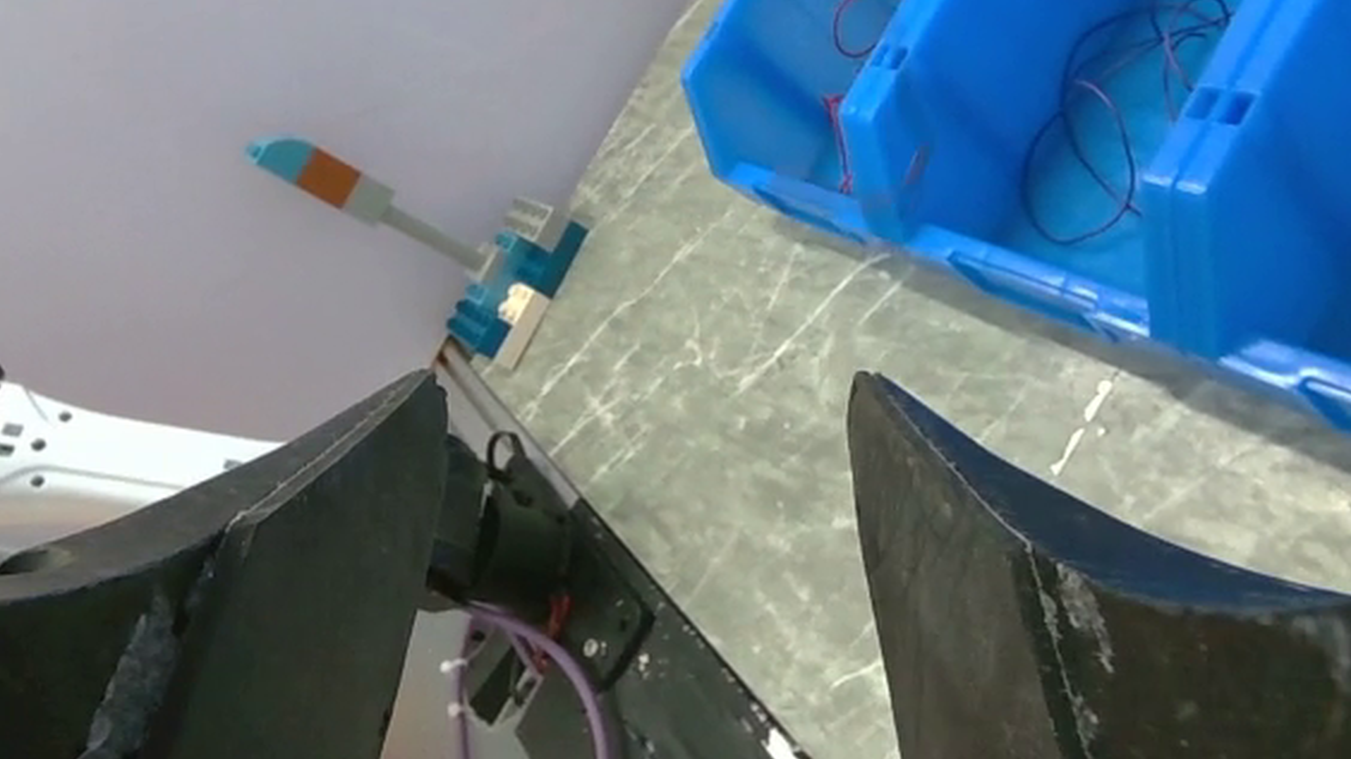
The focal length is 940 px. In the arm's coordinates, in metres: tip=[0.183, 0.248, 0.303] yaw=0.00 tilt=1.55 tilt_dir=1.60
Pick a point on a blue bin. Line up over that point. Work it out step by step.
Blue bin: at (765, 77)
Spot straight below the gripper: (1281, 713)
Offset right in the picture ≈ -0.132 m
Offset up in the picture ≈ 0.358 m
Picture right, in the arm's axes = (cos(yaw), sin(yaw)) = (cos(0.00), sin(0.00)) = (1.000, 0.000)
Picture up, in the arm's axes = (-sin(yaw), cos(yaw)) = (0.000, 1.000)
Move = offset right * picture right + offset up * picture up = -0.132 * (1.000, 0.000) + 0.358 * (0.000, 1.000) = (-0.132, 0.358) m
Goal = tip + move = (0.183, 0.248) + (-0.132, 0.358) = (0.051, 0.606) m
Distance to move = sqrt((-0.132)^2 + 0.358^2) = 0.382 m
Lined up before moving (within 0.02 m)? 0.382 >= 0.02, so no
